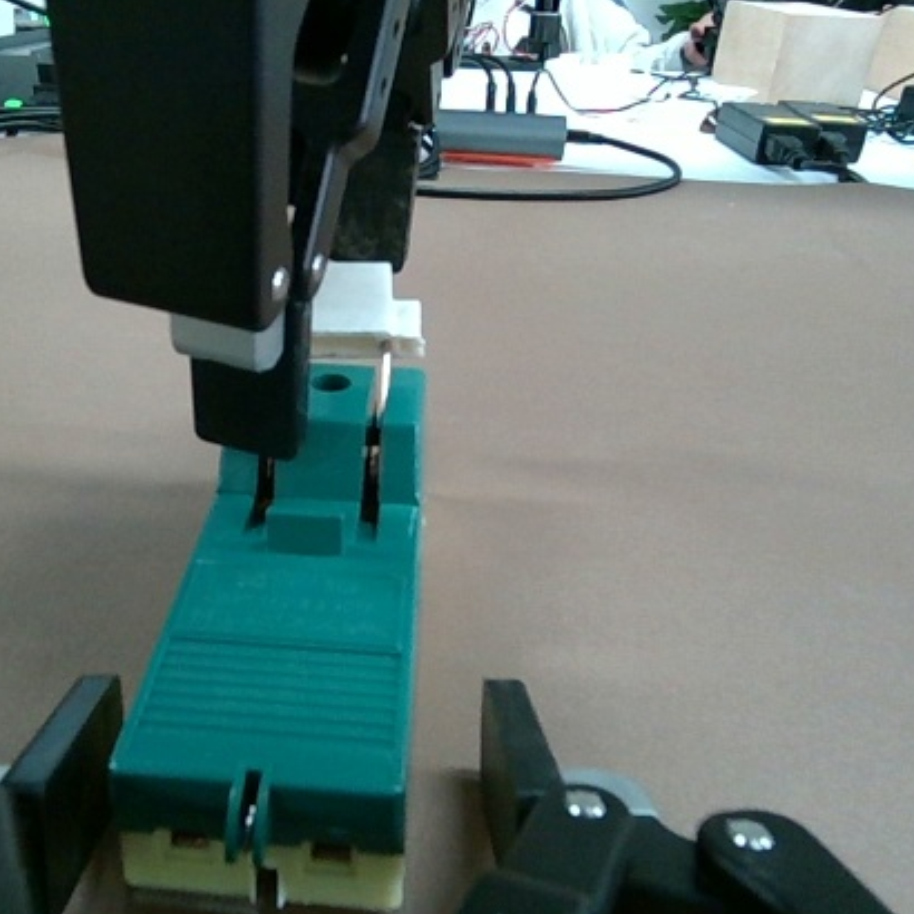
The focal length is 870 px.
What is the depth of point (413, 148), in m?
0.196
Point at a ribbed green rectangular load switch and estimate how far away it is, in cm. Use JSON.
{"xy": [264, 745], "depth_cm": 12.8}
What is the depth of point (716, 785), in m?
0.158
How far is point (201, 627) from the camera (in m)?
0.148
